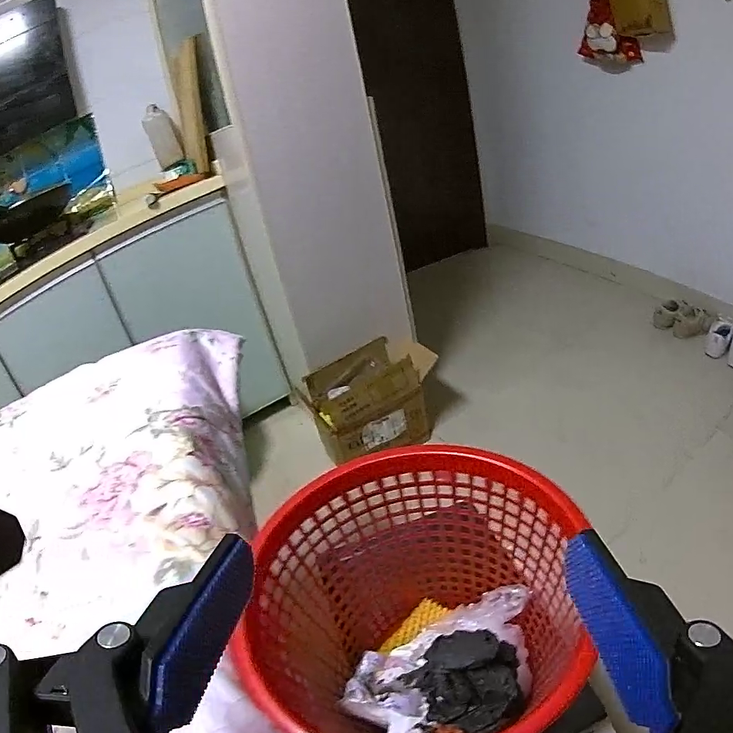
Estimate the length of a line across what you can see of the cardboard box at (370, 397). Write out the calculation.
Real size: about 28.5 cm
Opposite edges: (312, 413), (422, 384)
Apparent size = sqrt((422 - 312)^2 + (413 - 384)^2) = 114 px
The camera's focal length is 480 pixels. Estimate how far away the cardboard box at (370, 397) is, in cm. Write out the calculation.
Depth = focal length * real size / apparent size = 480 * 28.5 / 114 = 120.0 cm
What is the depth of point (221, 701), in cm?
18.1
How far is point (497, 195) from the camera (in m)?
2.213
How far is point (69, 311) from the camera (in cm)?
96.6
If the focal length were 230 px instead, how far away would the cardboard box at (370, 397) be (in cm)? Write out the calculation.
Depth = focal length * real size / apparent size = 230 * 28.5 / 114 = 57.5 cm
